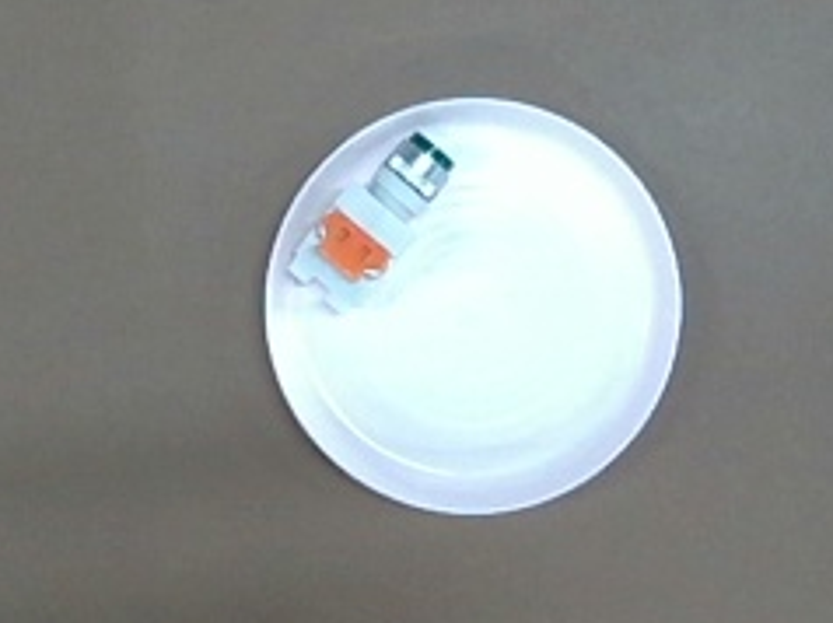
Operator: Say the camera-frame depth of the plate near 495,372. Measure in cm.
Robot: It's about 61.8 centimeters away.
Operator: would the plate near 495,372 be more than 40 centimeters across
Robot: No.
